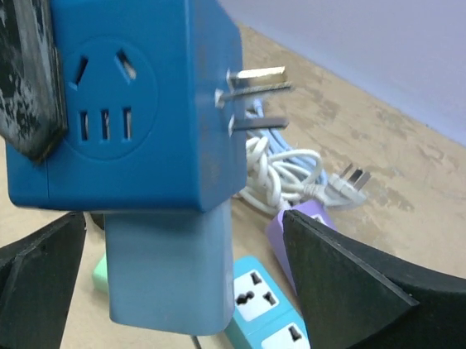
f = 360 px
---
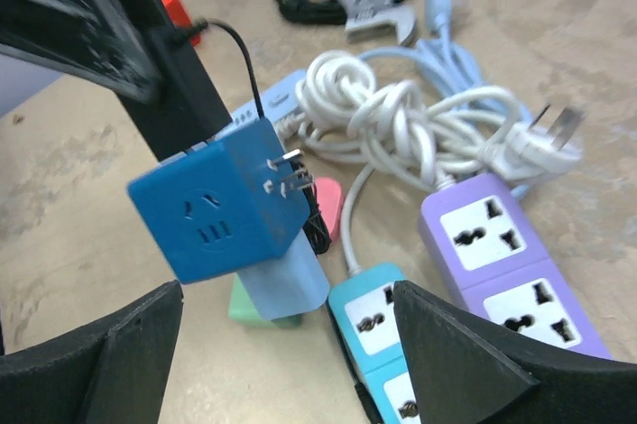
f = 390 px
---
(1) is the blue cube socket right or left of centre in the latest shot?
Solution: left
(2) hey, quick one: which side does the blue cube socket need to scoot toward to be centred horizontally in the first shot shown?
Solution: right
